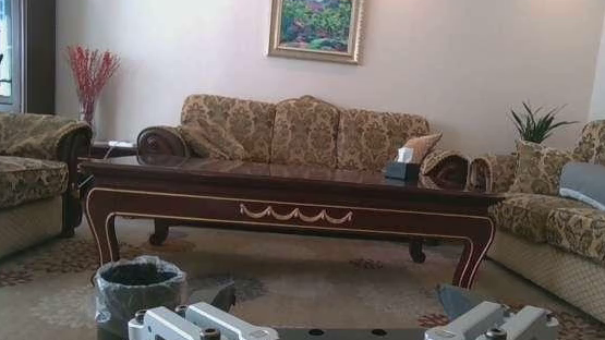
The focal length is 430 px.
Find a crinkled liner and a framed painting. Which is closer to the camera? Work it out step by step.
Crinkled liner: at (119, 300), depth ≈ 107.0 cm
Framed painting: at (315, 16), depth ≈ 363.8 cm
Compare the depths: 107.0 < 363.8
Closer: crinkled liner
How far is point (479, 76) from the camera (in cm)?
377.7
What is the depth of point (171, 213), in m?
1.69
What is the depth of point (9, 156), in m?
2.14
